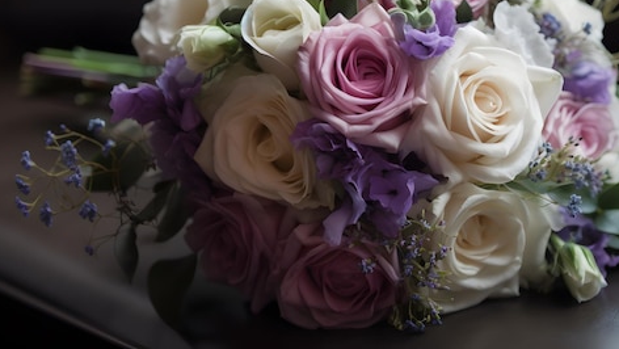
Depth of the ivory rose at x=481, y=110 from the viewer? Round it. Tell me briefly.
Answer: Roughly 26 inches.
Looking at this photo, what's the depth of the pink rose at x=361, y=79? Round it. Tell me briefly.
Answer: 26 inches.
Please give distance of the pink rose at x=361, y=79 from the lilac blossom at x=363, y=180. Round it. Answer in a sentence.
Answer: It comes to 2 inches.
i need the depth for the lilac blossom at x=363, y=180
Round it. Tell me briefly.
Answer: Depth: 26 inches.
